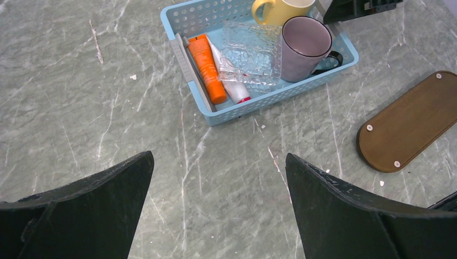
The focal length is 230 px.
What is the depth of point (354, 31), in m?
0.53
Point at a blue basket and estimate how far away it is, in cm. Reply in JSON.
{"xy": [270, 100], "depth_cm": 40.0}
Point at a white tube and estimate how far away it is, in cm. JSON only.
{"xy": [231, 84], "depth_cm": 41.8}
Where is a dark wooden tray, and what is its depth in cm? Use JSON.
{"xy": [412, 121], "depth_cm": 44.5}
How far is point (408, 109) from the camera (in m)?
0.45
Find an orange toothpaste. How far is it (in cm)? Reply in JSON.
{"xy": [207, 68], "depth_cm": 42.6}
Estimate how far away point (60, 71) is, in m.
0.42
